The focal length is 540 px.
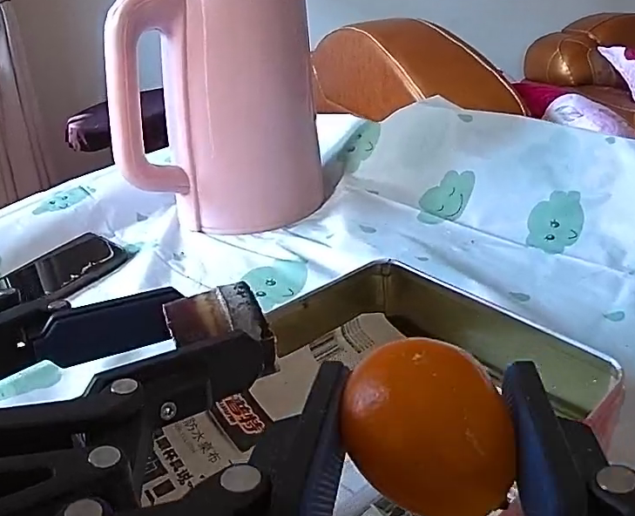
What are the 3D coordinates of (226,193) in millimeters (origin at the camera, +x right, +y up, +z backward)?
(-76, 52, -440)

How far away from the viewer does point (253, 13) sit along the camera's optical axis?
0.38m

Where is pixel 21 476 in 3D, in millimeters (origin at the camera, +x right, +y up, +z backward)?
(-62, -43, -89)

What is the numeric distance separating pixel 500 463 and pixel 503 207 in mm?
350

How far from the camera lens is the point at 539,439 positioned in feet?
0.27

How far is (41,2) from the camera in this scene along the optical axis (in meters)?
1.96

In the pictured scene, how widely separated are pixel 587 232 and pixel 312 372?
0.24 m

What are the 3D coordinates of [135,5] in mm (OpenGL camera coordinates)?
(-143, 182, -351)

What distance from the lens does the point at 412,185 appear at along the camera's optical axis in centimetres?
46.8

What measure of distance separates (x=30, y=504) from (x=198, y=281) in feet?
0.98

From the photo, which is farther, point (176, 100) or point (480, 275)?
point (176, 100)

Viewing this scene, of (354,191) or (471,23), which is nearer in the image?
(354,191)

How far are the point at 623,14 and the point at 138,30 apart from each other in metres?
2.93

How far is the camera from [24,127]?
185.5 cm

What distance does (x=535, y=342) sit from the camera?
22.8cm

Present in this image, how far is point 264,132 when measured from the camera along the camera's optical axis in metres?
0.43

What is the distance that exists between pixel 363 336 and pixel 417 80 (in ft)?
3.61

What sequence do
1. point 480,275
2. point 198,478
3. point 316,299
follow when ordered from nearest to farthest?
point 198,478, point 316,299, point 480,275

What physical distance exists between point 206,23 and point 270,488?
1.239 feet

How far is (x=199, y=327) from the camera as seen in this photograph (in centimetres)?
16.4

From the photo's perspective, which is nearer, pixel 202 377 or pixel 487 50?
pixel 202 377

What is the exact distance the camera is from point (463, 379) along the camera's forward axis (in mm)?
100

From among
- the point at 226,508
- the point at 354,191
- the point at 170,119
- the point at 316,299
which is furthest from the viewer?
the point at 354,191
